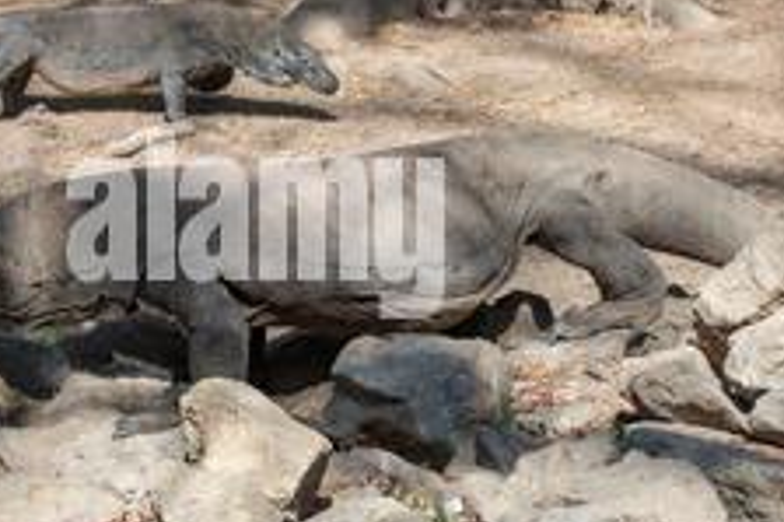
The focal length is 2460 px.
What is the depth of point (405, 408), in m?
4.828
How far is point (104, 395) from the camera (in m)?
5.258
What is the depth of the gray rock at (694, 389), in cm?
484.4
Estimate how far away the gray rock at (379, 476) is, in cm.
468.8
